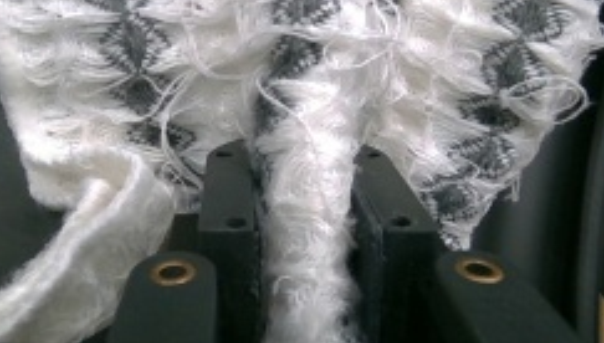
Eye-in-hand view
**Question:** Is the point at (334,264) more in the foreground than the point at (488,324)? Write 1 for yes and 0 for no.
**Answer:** 0

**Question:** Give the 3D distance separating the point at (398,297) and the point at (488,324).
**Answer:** ~1.8 cm.

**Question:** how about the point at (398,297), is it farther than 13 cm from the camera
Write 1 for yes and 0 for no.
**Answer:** 0

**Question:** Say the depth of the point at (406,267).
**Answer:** ~8.0 cm.

